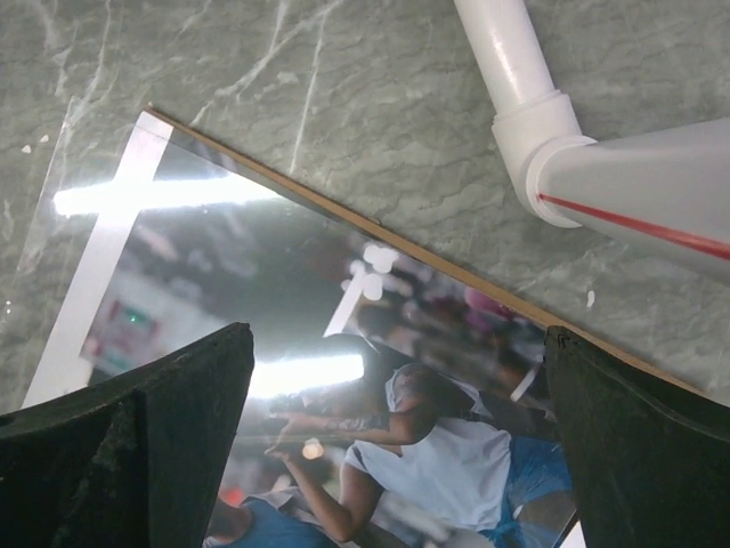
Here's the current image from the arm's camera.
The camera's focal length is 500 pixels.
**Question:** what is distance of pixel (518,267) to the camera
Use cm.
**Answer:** Somewhere near 23.0 cm.

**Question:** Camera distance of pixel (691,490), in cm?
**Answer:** About 6.4 cm.

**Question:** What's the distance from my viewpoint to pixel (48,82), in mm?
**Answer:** Somewhere near 246 mm.

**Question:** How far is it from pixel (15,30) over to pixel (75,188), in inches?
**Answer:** 2.9 in

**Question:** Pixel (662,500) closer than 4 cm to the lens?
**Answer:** No

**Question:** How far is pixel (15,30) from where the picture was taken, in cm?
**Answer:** Around 24.3 cm.

